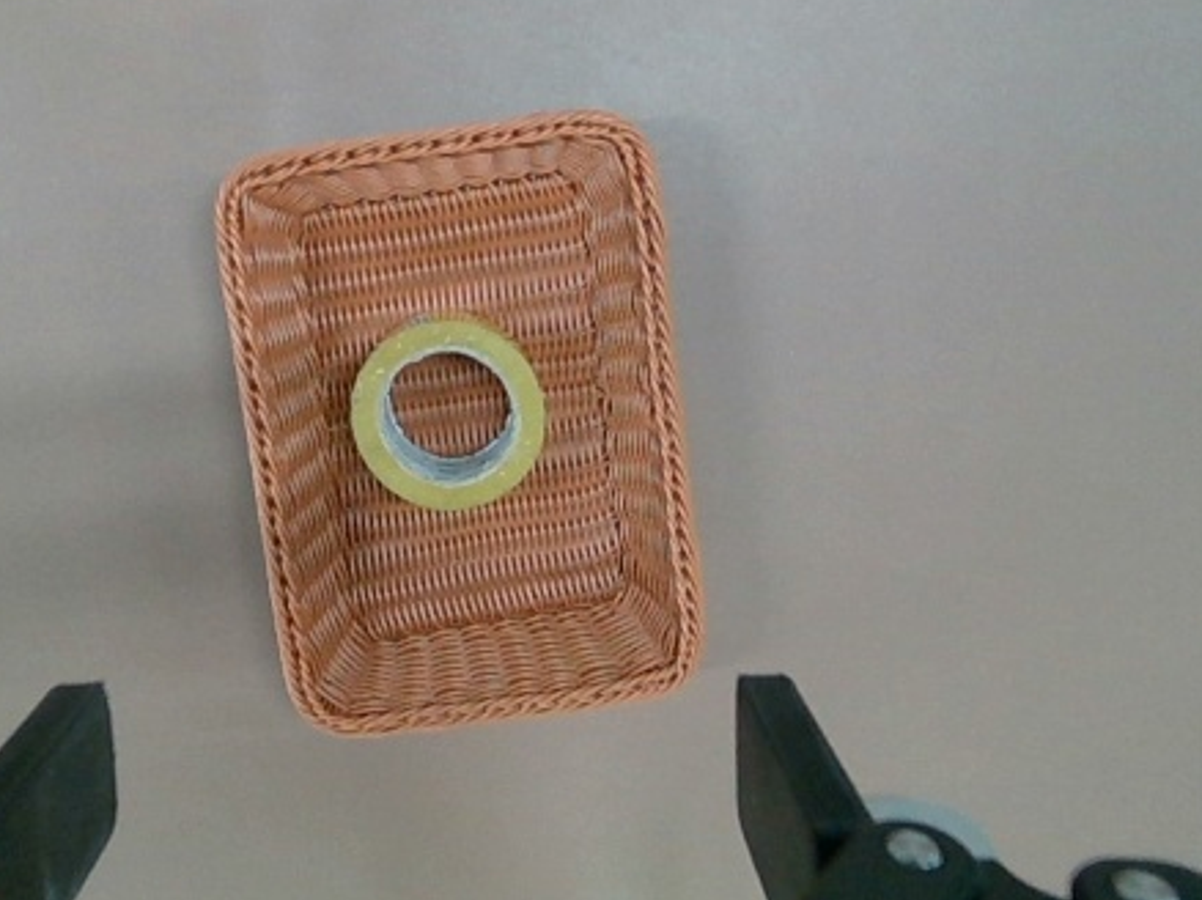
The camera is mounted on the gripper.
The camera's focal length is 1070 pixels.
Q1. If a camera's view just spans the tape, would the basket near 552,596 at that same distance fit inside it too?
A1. no

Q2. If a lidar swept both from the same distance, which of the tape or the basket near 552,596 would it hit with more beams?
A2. the basket

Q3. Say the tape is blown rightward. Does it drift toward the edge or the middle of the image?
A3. the middle

